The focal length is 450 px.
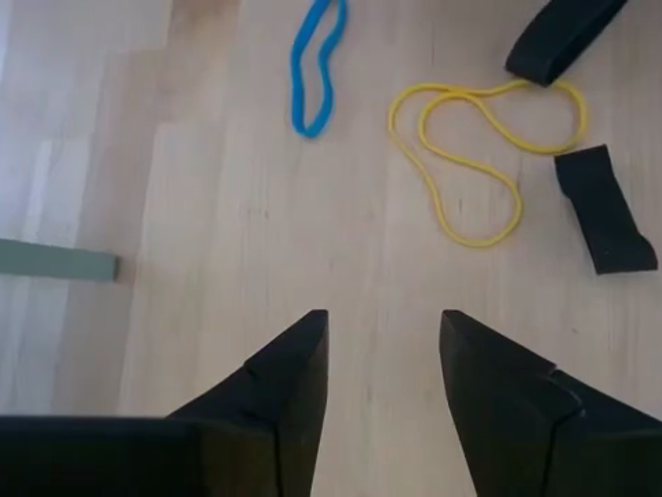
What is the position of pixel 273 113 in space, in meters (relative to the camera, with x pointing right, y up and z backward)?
(-0.030, 0.071, -0.238)

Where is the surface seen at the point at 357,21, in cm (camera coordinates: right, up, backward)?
(1.4, 11.7, -22.9)

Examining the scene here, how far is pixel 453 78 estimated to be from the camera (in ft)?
0.681

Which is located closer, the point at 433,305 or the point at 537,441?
the point at 537,441

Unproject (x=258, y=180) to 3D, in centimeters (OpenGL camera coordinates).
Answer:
(-3.8, 3.6, -23.5)

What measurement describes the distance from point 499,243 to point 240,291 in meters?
0.127

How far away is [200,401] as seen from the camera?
0.209 feet

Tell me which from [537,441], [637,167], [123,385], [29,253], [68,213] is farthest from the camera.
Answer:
[68,213]

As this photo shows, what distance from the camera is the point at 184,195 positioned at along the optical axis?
0.817ft

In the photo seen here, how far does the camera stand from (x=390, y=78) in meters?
0.218

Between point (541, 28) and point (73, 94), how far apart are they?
27.5 centimetres

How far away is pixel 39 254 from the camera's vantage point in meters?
0.212

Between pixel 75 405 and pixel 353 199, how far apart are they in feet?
0.641

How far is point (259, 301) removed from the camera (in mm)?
224

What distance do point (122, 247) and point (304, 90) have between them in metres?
0.136

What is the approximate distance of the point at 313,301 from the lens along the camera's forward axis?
214 mm

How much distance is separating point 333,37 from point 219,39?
7.1 cm

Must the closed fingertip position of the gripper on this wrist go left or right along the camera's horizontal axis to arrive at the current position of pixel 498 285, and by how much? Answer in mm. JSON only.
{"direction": "right", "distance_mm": 58}

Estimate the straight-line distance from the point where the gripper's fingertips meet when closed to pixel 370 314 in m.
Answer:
0.096

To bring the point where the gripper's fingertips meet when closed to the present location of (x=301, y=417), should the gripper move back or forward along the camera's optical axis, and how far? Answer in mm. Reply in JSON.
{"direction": "back", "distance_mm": 38}

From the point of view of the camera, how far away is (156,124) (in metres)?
0.264

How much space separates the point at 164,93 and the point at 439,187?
0.565 ft

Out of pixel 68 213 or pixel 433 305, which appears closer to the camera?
pixel 433 305

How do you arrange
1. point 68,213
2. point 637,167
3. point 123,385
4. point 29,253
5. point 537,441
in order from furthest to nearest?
point 68,213 > point 123,385 > point 29,253 > point 637,167 > point 537,441

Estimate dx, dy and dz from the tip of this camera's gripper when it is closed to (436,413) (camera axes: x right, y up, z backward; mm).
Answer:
(32, -50, -79)

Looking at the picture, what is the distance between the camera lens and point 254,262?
0.228m

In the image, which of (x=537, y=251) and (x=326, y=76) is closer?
(x=537, y=251)
